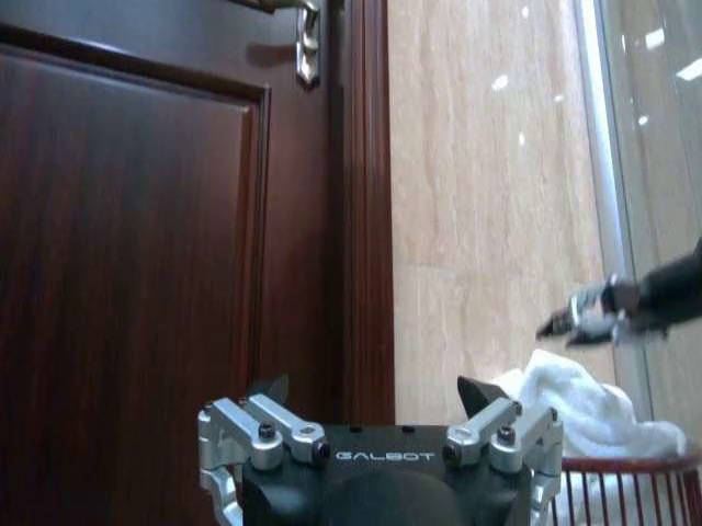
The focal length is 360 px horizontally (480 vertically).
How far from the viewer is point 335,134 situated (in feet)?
2.17

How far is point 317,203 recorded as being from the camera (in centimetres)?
66.1

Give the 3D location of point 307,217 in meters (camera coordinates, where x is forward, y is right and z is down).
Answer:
(0.651, -0.088, -0.065)

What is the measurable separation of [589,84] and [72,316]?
3.465ft

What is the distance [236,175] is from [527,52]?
644mm

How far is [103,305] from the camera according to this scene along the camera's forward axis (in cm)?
53.1

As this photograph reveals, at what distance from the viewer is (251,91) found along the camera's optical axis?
656mm

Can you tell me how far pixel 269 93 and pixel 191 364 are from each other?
0.39m

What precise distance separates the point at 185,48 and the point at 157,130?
12.8 cm

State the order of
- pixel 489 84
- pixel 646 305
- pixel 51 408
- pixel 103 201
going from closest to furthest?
pixel 646 305 → pixel 51 408 → pixel 103 201 → pixel 489 84

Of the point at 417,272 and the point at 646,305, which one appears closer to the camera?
the point at 646,305

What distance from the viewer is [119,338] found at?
532 mm

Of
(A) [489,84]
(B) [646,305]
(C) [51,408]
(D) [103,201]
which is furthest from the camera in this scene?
(A) [489,84]

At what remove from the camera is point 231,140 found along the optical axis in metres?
0.63

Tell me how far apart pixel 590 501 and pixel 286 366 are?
432 mm

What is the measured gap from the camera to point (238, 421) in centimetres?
14.2

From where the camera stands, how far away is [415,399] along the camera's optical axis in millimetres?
552

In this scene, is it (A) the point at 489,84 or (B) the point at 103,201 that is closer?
(B) the point at 103,201

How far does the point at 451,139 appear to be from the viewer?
664 millimetres

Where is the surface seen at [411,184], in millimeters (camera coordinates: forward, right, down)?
(618, 97, -104)

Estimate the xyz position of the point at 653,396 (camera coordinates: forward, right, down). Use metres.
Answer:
(0.666, 0.559, 0.186)

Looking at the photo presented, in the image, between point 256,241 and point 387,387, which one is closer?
point 387,387

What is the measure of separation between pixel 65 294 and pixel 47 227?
79mm
